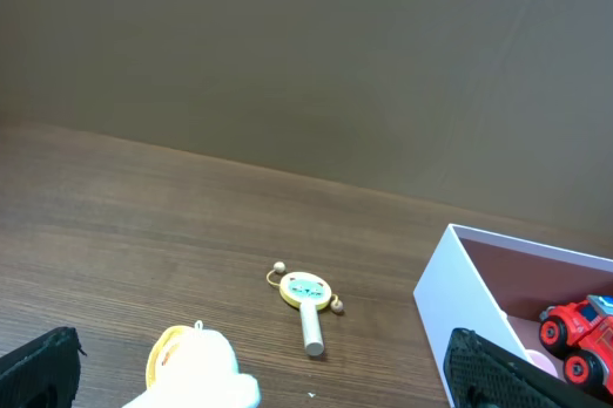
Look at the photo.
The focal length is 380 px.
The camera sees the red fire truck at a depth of 0.336 m.
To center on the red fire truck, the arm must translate right.
